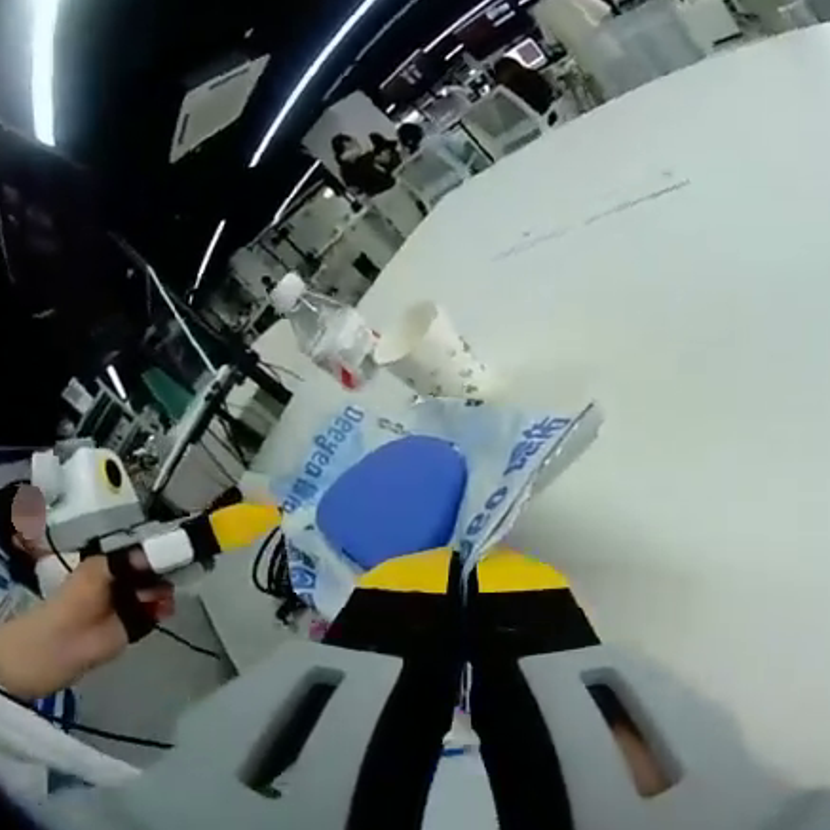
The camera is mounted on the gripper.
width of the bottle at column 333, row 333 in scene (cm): 5.7
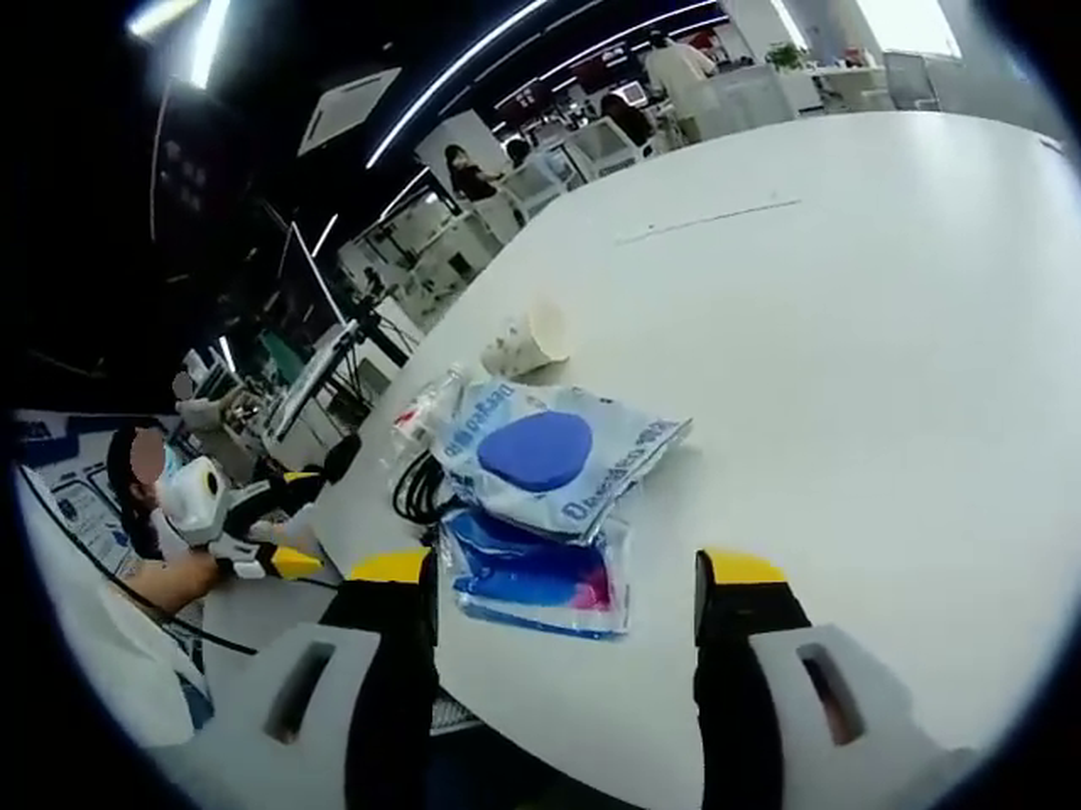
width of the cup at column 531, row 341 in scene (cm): 5.3
